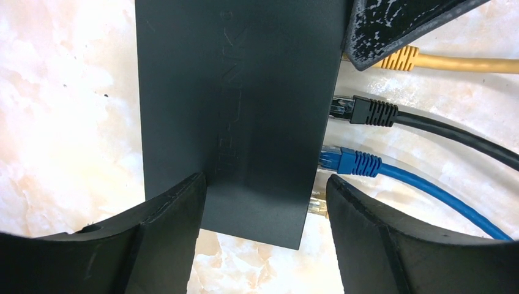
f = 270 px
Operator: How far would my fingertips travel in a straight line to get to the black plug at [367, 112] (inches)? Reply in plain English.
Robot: The straight-line distance between the gripper tips and the black plug at [367, 112] is 2.6 in.
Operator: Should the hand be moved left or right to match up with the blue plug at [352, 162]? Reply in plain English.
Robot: The blue plug at [352, 162] is positioned to the gripper's right.
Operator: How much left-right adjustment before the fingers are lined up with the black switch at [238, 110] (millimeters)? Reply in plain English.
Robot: To be in line with the black switch at [238, 110], the fingertips should slide 13 mm to the left.
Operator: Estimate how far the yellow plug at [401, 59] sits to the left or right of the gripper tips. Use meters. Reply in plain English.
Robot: The left/right gap between the gripper fingers and the yellow plug at [401, 59] measures 0.067 m to the right.
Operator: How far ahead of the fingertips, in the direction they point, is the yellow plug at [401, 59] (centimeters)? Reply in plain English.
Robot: Counting only the direction the gripper points, the yellow plug at [401, 59] is ahead of the jaw tips by 3.3 cm.
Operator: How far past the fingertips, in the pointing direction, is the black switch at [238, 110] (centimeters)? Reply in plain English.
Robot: The approach-axis offset between the TCP and the black switch at [238, 110] is 1.9 cm.
